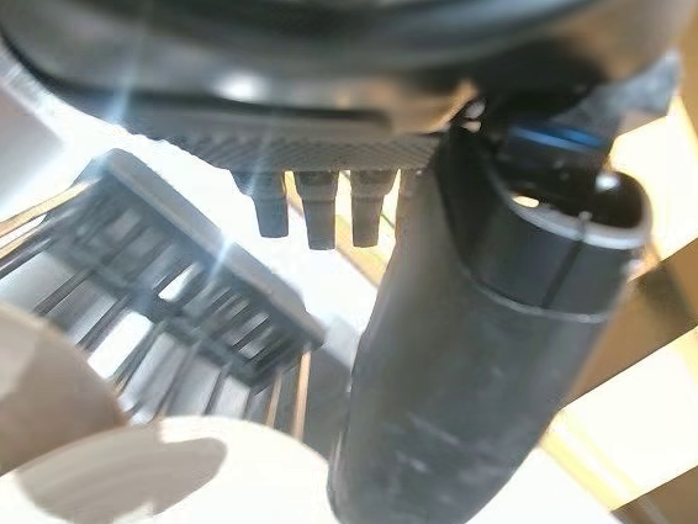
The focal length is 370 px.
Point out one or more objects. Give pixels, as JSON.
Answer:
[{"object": "dark dish rack", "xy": [190, 291]}]

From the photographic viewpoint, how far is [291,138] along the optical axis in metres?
0.065

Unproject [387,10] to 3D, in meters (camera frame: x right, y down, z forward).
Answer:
(0.004, -0.026, 0.040)

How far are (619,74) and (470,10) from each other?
23 millimetres

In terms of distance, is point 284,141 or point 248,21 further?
point 284,141

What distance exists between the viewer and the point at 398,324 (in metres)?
0.066

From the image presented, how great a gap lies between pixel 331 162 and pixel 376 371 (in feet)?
0.141

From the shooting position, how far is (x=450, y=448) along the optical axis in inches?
2.72

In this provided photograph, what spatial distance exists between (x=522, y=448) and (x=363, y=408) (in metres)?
0.032

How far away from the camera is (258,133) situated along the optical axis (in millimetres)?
64

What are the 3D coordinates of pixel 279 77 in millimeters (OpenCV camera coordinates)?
(-9, -23, 48)

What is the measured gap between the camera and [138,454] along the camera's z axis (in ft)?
0.591

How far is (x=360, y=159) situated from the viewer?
7.5 cm

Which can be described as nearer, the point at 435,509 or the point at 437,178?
the point at 437,178

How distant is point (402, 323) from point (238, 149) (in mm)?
45

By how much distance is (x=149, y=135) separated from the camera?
6.5 cm

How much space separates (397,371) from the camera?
0.224 ft

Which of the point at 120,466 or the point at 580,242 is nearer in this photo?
the point at 580,242
